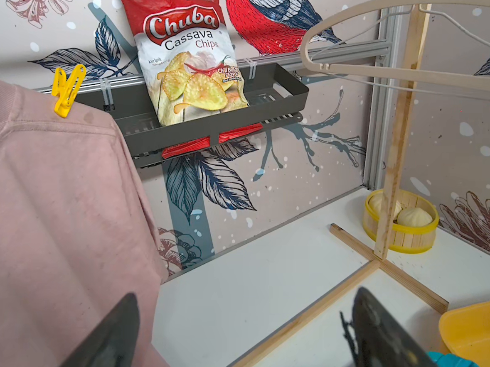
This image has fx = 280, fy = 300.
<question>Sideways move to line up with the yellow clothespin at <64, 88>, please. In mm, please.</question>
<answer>170 mm to the left.</answer>
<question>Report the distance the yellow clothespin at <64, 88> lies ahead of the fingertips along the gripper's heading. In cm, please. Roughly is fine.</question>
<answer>20 cm.</answer>
